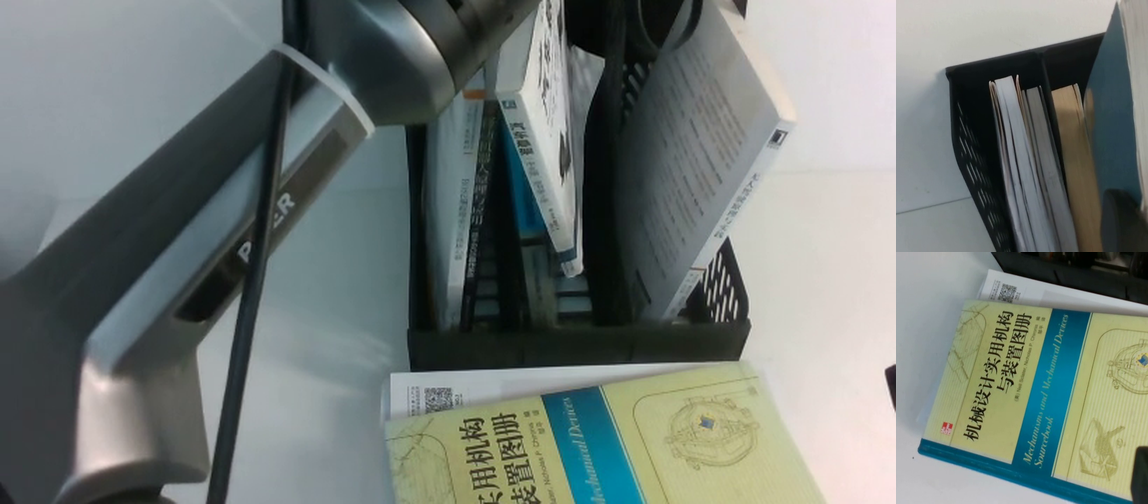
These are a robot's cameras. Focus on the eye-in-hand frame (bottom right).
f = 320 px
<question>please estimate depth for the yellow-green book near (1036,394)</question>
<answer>Somewhere near 335 mm.</answer>
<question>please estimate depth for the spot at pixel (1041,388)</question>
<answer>Somewhere near 336 mm.</answer>
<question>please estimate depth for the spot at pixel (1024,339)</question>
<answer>Somewhere near 358 mm.</answer>
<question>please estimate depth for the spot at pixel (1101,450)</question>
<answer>Somewhere near 301 mm.</answer>
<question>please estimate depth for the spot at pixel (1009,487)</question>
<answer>Somewhere near 376 mm.</answer>
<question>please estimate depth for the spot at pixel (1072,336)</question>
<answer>Somewhere near 342 mm.</answer>
